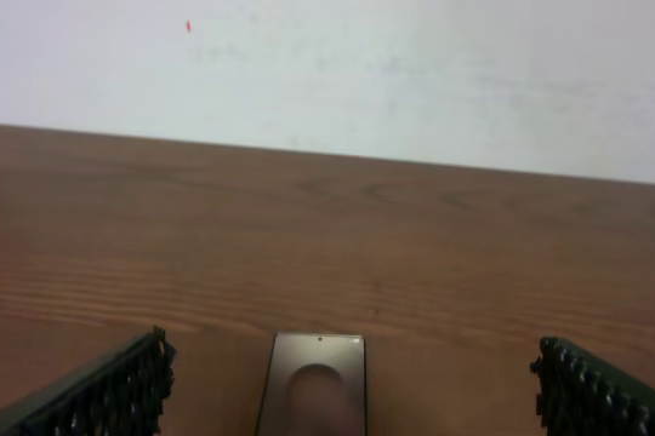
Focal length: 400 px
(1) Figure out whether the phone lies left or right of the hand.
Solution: Left
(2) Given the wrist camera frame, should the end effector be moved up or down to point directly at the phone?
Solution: Down
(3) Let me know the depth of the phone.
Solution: Around 29.1cm
